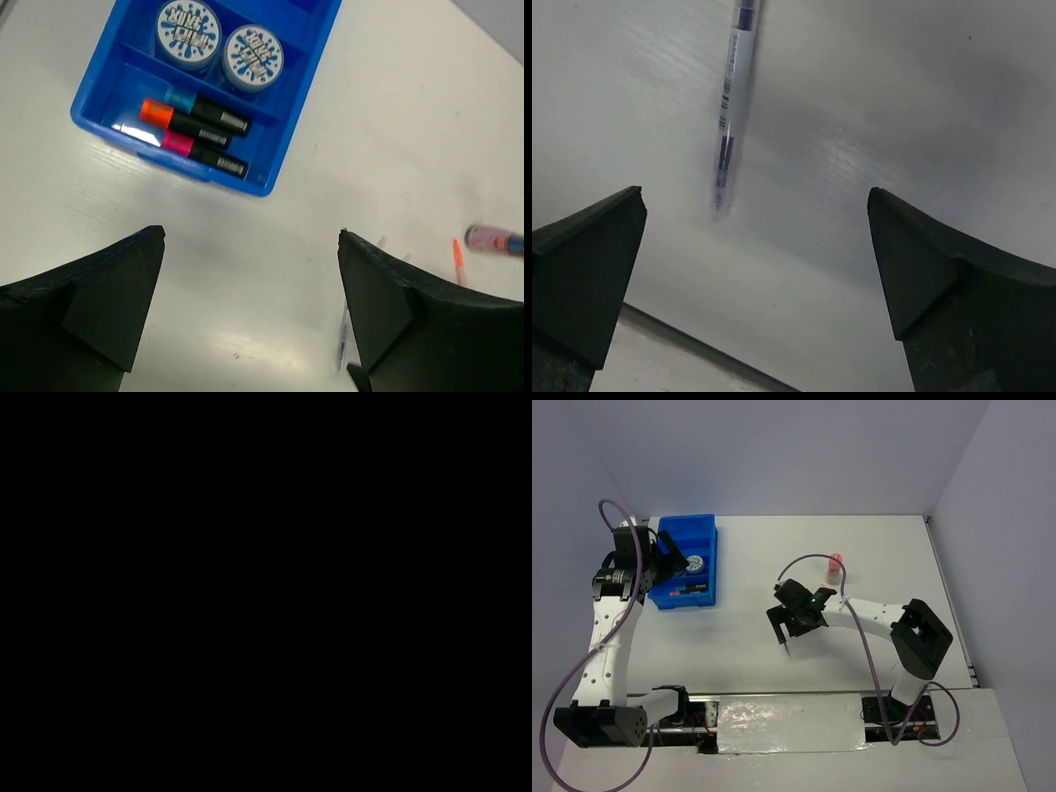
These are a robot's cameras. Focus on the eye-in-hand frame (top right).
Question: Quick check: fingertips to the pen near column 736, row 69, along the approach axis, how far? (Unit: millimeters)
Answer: Looks like 55 mm.

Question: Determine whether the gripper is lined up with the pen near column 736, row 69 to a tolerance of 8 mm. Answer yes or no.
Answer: No.

